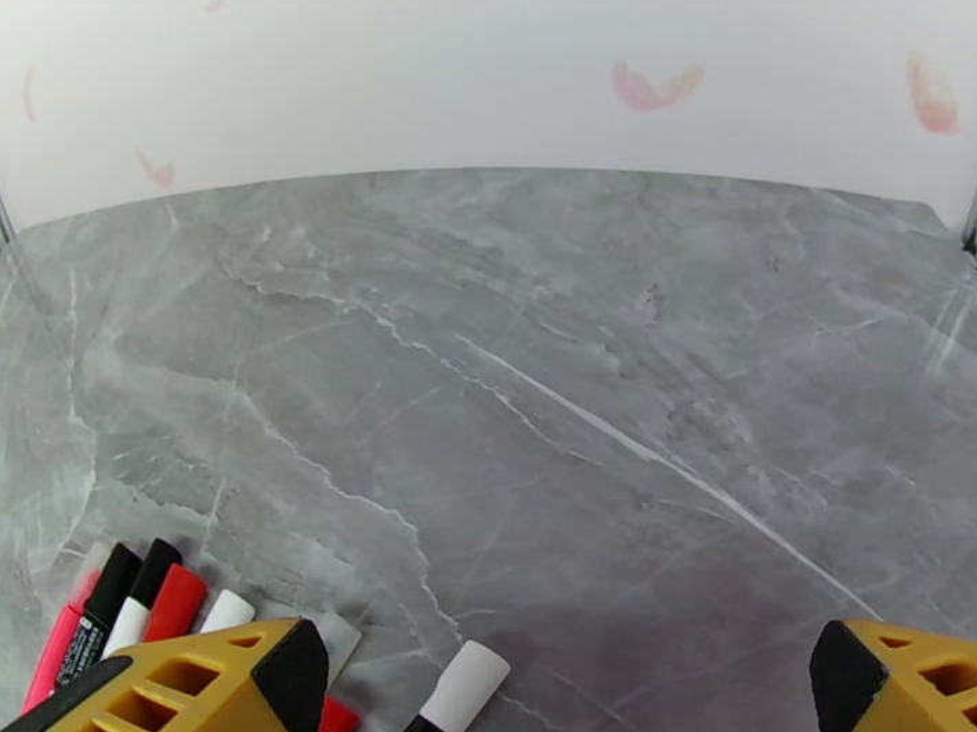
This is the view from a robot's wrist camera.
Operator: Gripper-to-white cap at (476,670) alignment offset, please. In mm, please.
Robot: Left by 31 mm / down by 72 mm
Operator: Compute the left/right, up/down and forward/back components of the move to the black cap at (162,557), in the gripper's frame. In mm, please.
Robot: Left by 168 mm / down by 67 mm / forward by 72 mm
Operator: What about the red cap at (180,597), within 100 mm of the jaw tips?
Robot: No
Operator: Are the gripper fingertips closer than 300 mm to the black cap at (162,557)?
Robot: Yes
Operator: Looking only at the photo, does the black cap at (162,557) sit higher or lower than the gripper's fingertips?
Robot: Higher
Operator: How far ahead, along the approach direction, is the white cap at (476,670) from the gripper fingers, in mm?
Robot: 45 mm
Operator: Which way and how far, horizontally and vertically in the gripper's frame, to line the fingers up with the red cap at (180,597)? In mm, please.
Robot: Left by 150 mm / down by 70 mm
